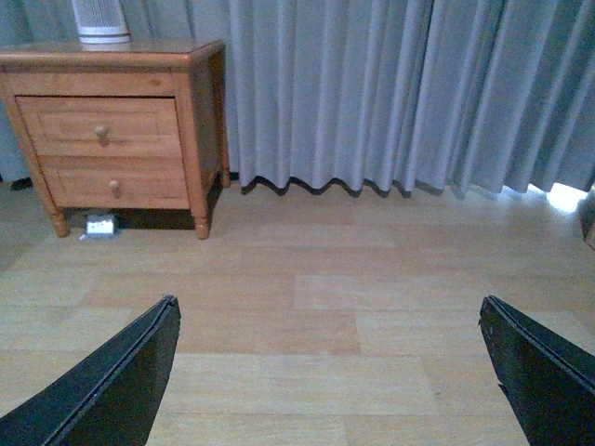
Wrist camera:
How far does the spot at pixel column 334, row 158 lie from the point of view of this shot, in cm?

Around 129.8 centimetres.

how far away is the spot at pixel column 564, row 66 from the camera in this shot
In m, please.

Around 1.053 metres.

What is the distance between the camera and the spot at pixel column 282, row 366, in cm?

Around 72.4 centimetres.

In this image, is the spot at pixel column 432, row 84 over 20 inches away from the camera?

Yes.

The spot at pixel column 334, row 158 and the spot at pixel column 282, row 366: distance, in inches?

Around 31.0 inches.

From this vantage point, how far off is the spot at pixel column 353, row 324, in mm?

Around 821 millimetres.

